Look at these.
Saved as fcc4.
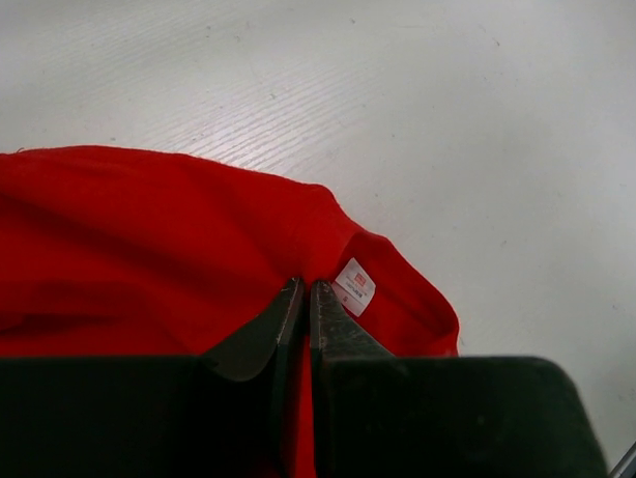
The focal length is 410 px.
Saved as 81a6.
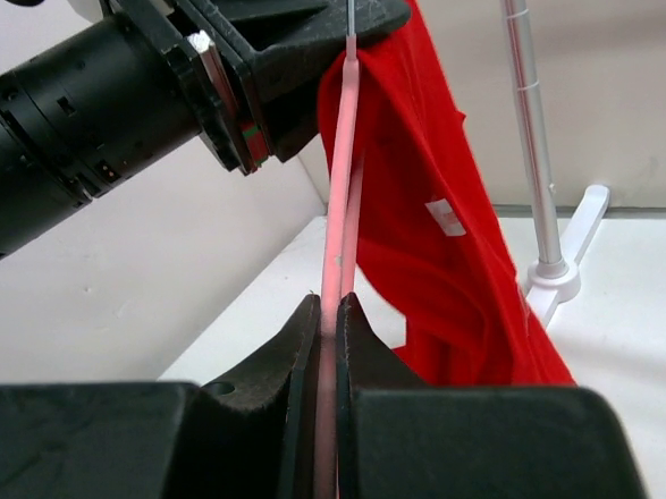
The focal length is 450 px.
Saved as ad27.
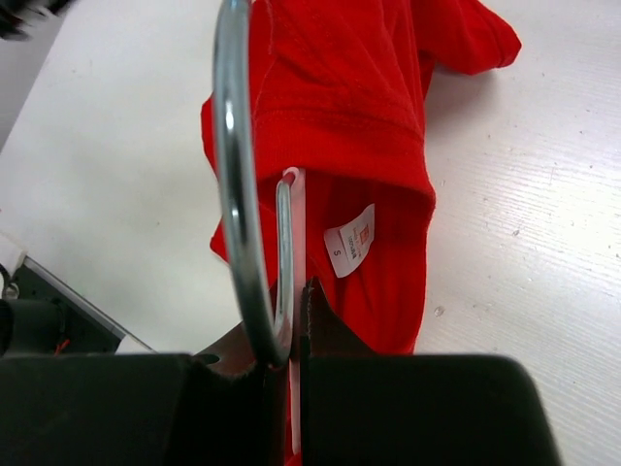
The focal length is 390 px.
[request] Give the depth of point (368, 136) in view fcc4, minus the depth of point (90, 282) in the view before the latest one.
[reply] -420 millimeters
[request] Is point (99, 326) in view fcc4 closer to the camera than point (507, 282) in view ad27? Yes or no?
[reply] Yes
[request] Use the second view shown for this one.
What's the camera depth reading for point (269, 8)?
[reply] 183 millimeters
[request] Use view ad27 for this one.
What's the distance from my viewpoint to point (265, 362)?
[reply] 75 millimeters
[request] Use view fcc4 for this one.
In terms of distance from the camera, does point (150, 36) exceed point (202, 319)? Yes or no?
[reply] Yes
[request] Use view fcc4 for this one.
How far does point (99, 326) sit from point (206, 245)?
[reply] 70 millimeters
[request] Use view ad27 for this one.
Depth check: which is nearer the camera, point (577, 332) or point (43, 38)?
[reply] Point (577, 332)
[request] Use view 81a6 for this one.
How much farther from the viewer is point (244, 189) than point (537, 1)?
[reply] 337 millimeters
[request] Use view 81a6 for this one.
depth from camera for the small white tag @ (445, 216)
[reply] 210 millimeters
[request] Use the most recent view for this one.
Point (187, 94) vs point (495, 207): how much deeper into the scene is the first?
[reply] 142 millimeters
